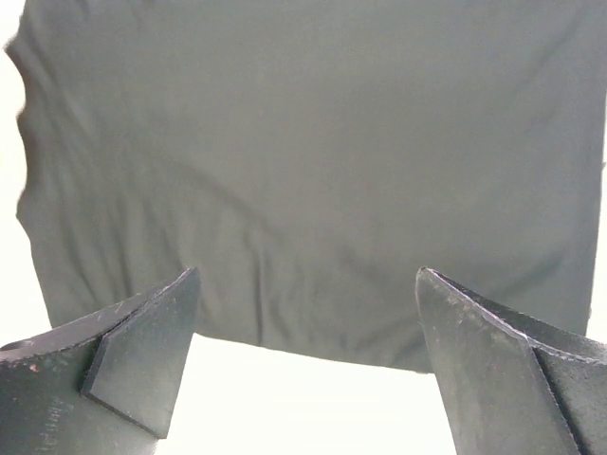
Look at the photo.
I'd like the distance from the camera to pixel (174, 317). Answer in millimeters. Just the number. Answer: 121
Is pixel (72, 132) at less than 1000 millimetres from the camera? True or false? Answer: True.
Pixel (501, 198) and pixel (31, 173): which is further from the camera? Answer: pixel (31, 173)
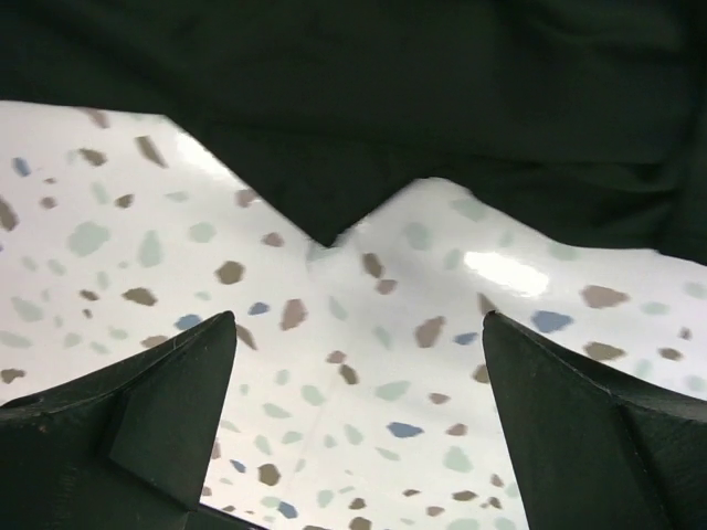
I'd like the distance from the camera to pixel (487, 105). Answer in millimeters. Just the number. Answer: 171
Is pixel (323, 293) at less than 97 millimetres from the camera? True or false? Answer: False.
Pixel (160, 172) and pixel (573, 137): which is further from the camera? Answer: pixel (160, 172)
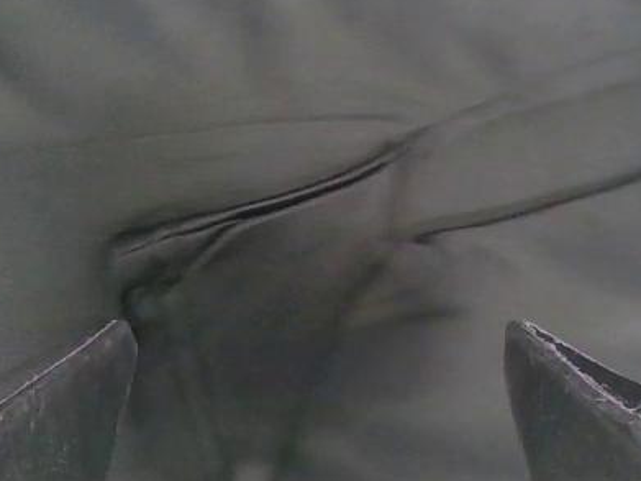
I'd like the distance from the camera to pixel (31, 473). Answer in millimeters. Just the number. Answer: 102
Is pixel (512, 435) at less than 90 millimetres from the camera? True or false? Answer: False.
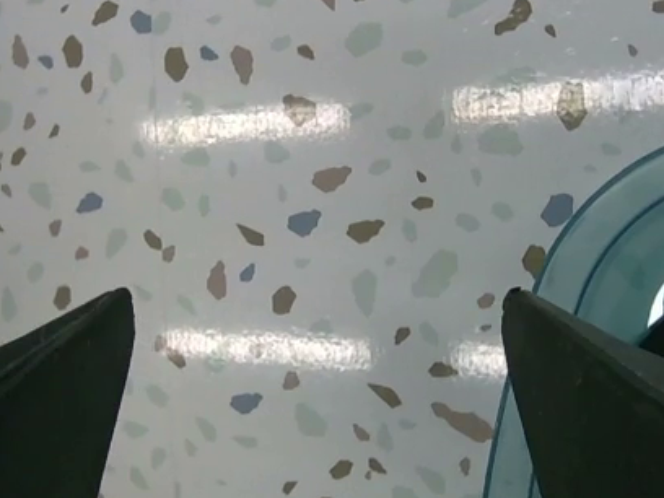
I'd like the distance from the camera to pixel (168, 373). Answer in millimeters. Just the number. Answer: 360
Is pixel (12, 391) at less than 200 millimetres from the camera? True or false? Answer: True.
